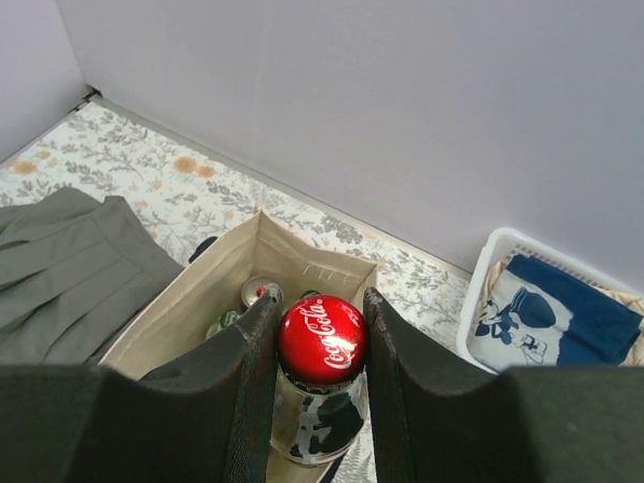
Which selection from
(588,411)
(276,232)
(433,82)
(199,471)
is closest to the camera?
(588,411)

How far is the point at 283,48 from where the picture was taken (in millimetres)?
605

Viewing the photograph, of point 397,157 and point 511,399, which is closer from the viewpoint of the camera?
point 511,399

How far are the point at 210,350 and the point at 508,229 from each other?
67.2cm

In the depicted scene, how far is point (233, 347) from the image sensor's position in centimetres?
9.1

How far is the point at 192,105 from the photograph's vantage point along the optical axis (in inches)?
29.92

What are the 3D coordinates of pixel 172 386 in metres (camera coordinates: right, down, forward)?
(-0.023, 0.022, 0.065)

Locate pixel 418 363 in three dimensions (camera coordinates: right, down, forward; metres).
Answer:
(0.019, 0.024, 0.082)

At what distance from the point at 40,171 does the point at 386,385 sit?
2.611 feet

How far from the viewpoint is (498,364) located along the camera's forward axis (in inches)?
23.66

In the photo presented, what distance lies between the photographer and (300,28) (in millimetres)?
572

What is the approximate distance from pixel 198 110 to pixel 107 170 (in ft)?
0.620

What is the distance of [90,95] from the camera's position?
85.2 cm

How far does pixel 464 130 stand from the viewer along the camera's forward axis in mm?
583

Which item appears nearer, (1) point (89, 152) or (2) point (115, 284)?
(2) point (115, 284)

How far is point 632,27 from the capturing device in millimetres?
426

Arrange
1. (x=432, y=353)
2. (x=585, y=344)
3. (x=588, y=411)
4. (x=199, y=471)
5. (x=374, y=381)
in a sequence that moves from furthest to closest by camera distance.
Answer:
(x=585, y=344)
(x=374, y=381)
(x=432, y=353)
(x=199, y=471)
(x=588, y=411)

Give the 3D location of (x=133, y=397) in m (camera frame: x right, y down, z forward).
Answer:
(-0.019, 0.016, 0.043)

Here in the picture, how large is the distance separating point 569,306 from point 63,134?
913mm

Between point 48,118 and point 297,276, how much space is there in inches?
25.24

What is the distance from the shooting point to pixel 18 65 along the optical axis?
69.9 centimetres

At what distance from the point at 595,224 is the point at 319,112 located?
442 millimetres

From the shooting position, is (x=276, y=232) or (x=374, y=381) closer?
(x=374, y=381)
